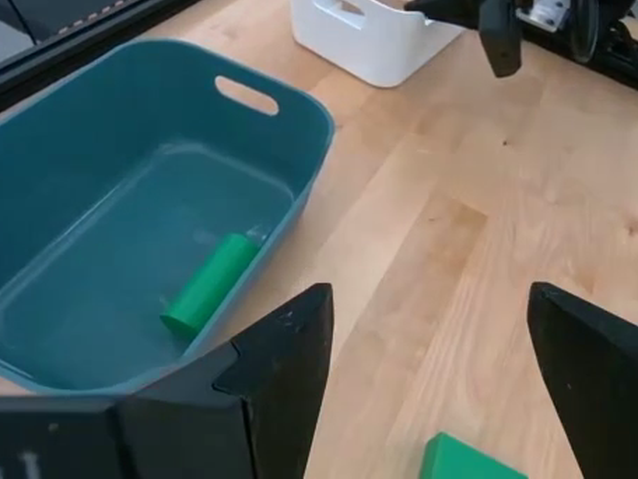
For the fingertips to be even with the green cylinder, the arm must advance 12.1 cm.
The lateral offset of the teal bin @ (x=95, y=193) from the gripper fingertips is 19.6 cm to the left.
Lining my fingers up with the green cylinder takes a sideways move of 10.9 cm to the left.
The approach depth from the fingertips to the teal bin is about 18.0 cm.
